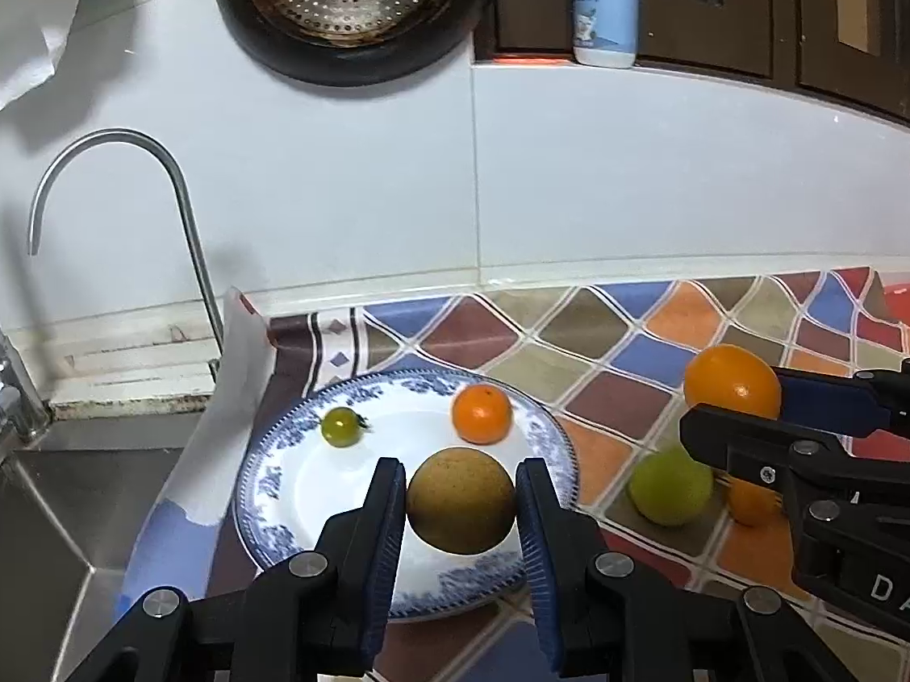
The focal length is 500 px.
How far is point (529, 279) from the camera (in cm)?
47.2
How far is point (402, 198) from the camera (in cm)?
42.1
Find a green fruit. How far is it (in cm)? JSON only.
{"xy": [669, 488], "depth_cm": 25.0}
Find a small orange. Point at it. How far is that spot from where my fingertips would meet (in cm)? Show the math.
Where the fingertips would meet: pixel (458, 475), depth: about 13.1 cm
Small orange: pixel (482, 413), depth: about 32.6 cm
Ahead = object depth - fingertip depth = 32.6 - 13.1 = 19.5 cm
Right of the fingertips: about 1.6 cm
Down from the fingertips: about 1.0 cm
Straight-line distance = sqrt(ahead^2 + right^2 + down^2) = sqrt(19.5^2 + 1.6^2 + 1.0^2) = 19.6 cm
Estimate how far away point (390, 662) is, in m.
0.206
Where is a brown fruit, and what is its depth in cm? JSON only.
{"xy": [460, 501], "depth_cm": 10.7}
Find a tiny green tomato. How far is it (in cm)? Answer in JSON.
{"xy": [343, 426], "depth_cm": 33.6}
